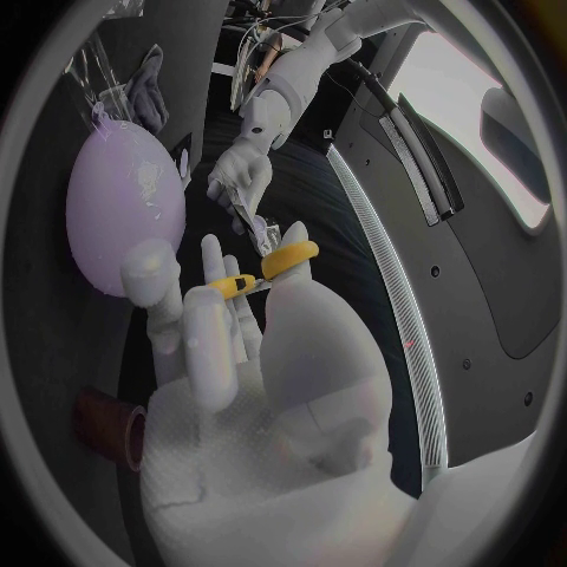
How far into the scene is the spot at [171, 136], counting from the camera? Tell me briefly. It's about 0.31 metres away.
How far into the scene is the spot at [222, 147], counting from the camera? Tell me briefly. It's about 1.37 metres away.
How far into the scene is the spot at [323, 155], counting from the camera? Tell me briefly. It's about 2.41 metres away.
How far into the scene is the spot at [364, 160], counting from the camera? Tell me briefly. It's about 1.66 metres away.
